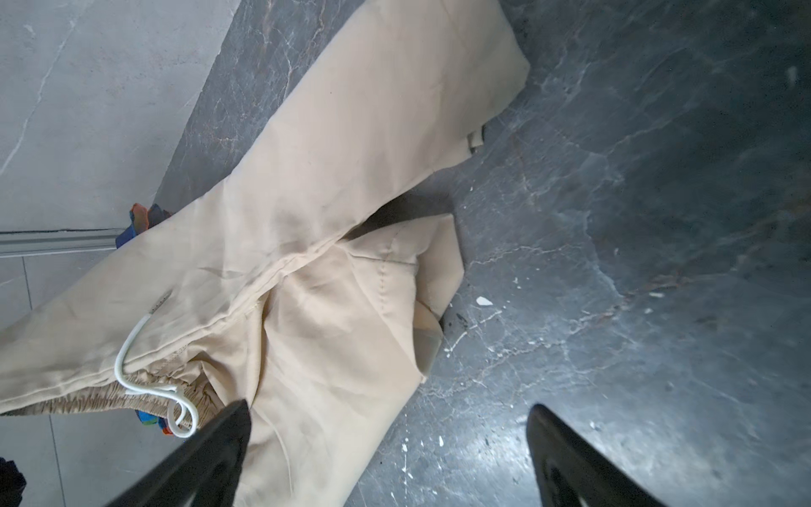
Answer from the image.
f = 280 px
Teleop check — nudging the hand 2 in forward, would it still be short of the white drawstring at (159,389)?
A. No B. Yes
B. Yes

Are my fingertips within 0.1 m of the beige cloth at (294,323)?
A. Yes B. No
B. No

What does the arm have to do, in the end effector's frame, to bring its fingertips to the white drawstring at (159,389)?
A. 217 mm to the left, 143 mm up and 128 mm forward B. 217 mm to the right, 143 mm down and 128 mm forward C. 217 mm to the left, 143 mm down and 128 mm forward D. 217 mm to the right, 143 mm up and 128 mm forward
C. 217 mm to the left, 143 mm down and 128 mm forward

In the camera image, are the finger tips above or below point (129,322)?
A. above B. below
B. below

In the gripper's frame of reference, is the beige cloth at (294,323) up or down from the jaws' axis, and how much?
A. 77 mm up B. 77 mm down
B. 77 mm down

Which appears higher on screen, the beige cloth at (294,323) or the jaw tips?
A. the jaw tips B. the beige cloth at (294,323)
B. the beige cloth at (294,323)

